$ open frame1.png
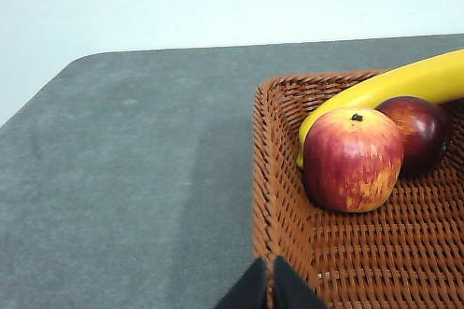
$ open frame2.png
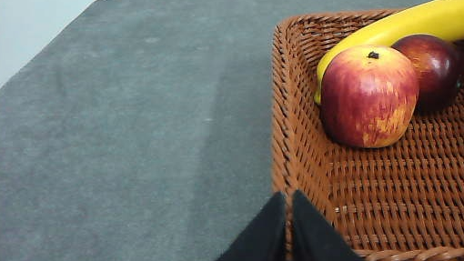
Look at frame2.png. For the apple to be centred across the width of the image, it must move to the left.
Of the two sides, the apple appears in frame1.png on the right.
